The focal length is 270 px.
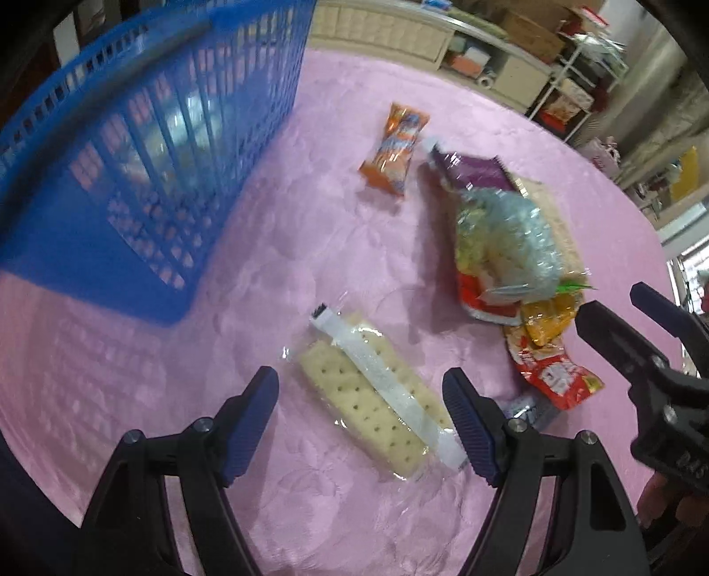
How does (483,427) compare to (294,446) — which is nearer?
(483,427)

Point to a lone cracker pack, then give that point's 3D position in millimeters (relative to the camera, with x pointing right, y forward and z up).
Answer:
(370, 398), at (6, 130, -51)

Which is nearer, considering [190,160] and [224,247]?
[190,160]

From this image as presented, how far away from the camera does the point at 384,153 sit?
0.586ft

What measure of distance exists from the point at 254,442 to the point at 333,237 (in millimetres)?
128

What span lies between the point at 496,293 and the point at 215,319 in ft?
0.541

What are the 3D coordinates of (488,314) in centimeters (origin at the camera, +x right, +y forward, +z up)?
(8.3, 16.0, -1.1)

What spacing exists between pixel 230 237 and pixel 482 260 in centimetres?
16.0

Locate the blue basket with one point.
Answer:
(146,146)

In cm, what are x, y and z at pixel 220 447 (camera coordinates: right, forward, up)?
(-4.1, 6.4, -4.4)

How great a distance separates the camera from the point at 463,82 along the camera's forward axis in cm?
105.6

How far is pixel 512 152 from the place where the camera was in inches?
9.88

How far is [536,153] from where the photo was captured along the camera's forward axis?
268mm

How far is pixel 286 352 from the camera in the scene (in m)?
0.143

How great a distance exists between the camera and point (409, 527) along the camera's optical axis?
0.118m

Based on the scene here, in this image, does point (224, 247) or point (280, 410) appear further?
point (224, 247)

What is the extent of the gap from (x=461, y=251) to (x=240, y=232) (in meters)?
0.142

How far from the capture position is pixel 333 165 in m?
0.192

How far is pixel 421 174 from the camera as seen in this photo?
0.203 metres
